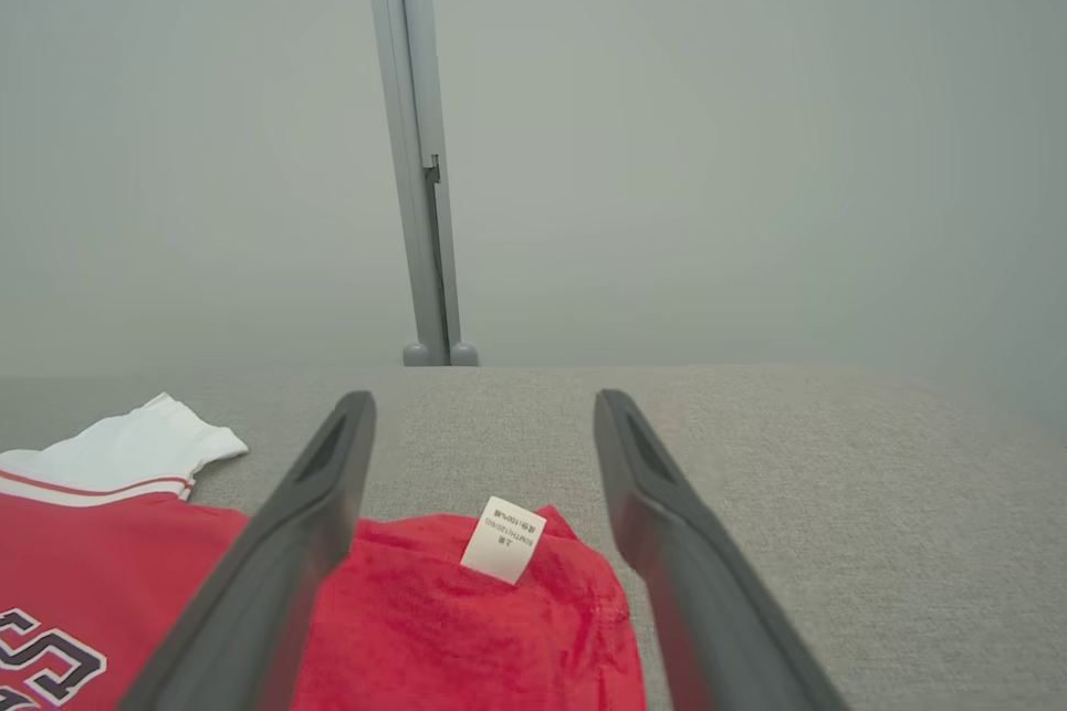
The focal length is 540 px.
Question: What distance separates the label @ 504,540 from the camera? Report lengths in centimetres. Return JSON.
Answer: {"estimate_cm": 22.3}

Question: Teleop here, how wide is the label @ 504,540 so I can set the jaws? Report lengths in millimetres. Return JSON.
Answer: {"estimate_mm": 26}

